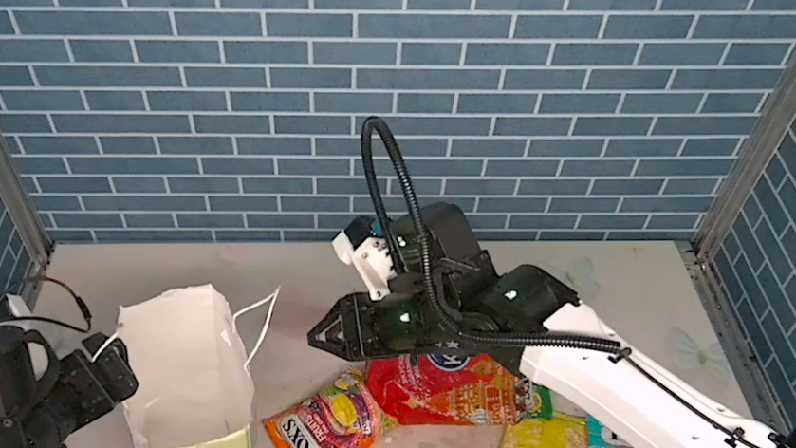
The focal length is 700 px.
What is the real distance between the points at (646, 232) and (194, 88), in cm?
82.3
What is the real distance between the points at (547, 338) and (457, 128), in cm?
61.6
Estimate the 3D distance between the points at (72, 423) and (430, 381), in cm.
50.3
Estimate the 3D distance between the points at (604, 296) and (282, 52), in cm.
65.4
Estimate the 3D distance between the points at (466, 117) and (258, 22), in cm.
34.2
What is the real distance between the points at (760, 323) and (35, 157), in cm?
119.5
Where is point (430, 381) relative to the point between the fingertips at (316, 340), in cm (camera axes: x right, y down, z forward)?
15.0, 6.6, 19.9
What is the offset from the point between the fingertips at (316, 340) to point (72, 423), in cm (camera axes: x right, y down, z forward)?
-21.1, 6.8, -15.1
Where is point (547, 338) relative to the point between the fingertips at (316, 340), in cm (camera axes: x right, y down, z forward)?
19.2, -1.2, -22.8
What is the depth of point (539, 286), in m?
0.583
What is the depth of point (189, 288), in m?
0.825
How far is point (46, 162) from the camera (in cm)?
111.9
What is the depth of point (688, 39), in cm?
97.5
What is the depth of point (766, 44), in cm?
98.9
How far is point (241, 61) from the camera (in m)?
1.000
